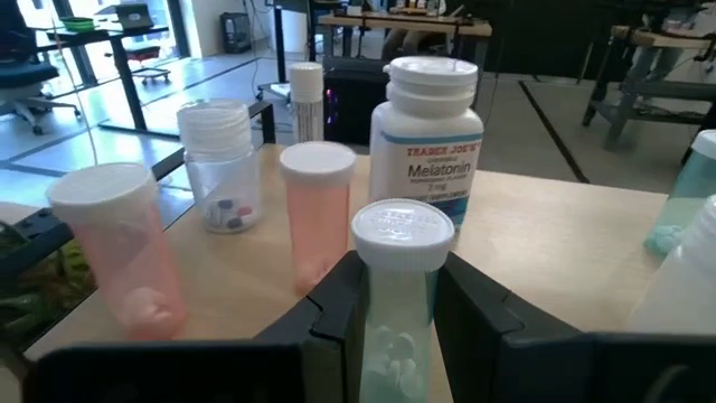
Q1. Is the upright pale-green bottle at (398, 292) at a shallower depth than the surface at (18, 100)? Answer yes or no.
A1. Yes

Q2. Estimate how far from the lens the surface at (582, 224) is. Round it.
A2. ~0.2 m

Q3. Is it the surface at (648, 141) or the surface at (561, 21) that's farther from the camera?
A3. The surface at (561, 21)

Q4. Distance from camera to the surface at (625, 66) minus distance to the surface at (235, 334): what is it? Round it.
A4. ~3.1 m

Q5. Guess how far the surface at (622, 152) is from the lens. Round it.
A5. ~2.8 m

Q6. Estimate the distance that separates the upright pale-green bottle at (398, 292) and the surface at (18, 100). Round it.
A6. ~3.7 m

